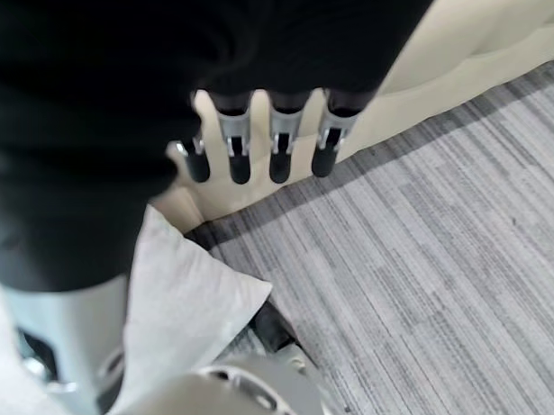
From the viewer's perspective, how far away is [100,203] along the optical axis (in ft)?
0.192

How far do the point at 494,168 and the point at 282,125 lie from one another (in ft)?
2.639

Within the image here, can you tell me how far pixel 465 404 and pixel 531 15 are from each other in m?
0.729

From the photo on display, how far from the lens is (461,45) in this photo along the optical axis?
0.511 metres

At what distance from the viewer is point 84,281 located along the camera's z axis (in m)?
0.073

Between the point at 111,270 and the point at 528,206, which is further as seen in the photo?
the point at 528,206

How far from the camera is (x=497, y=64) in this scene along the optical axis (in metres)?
0.651

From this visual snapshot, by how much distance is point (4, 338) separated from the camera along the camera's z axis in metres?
0.286

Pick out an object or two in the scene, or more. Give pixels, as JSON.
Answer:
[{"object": "white cushion", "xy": [183, 307]}]

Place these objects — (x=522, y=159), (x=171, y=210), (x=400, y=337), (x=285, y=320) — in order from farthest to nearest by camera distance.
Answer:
(x=522, y=159) → (x=400, y=337) → (x=285, y=320) → (x=171, y=210)

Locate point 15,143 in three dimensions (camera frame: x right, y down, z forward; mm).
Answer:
(-47, -11, 49)

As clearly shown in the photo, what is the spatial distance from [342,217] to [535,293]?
1.409 feet

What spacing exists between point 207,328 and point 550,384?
0.672 meters

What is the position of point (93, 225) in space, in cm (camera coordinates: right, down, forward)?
(-4.0, 0.4, 6.0)

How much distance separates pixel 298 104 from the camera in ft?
0.377

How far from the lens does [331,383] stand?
54.2 centimetres

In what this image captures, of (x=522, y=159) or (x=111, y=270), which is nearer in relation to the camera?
(x=111, y=270)

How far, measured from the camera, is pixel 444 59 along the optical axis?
0.527 metres
